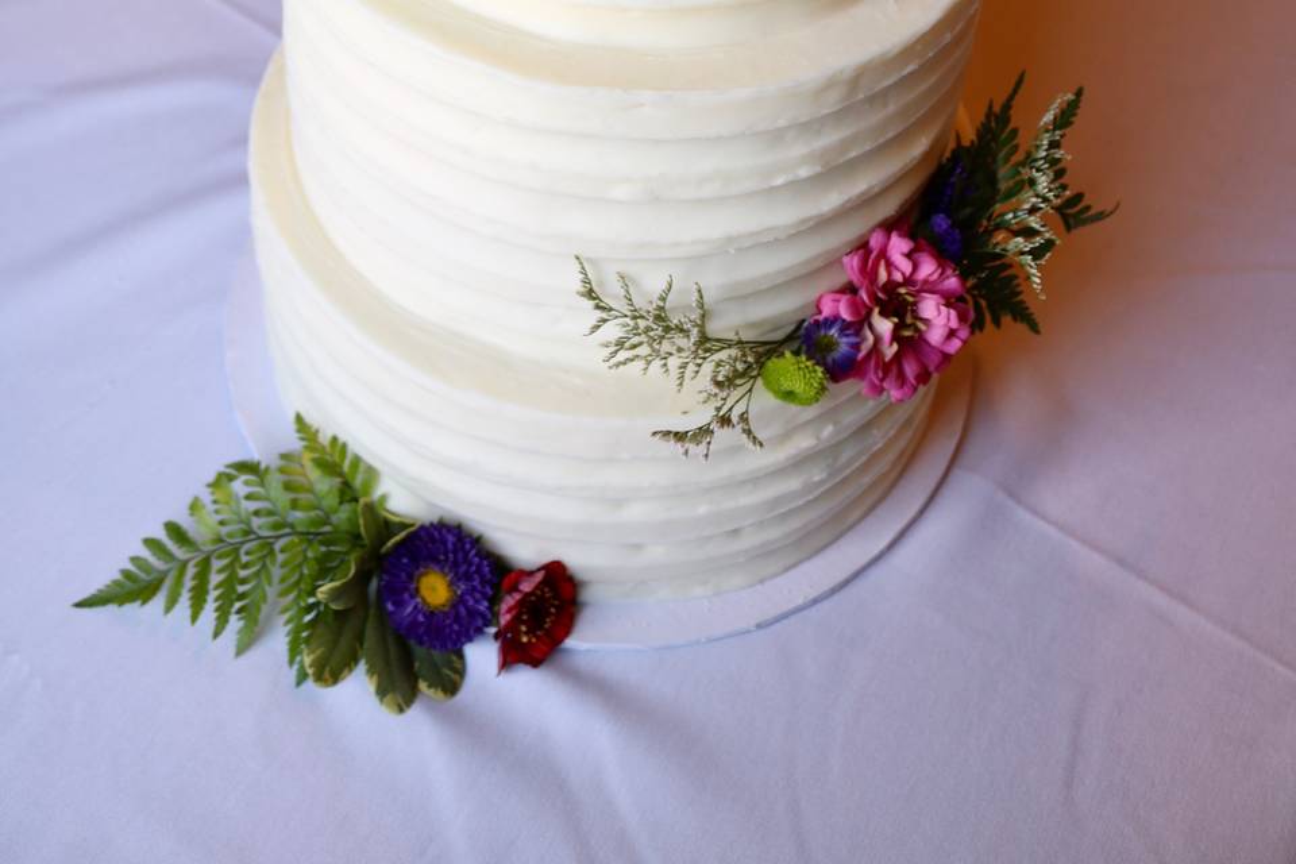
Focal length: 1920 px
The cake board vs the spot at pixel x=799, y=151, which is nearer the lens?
spot at pixel x=799, y=151
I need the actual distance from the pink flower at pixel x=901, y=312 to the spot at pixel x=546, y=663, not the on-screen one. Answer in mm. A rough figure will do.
196
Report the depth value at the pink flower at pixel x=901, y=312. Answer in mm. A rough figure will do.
637
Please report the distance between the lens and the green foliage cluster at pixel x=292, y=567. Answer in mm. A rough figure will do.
701
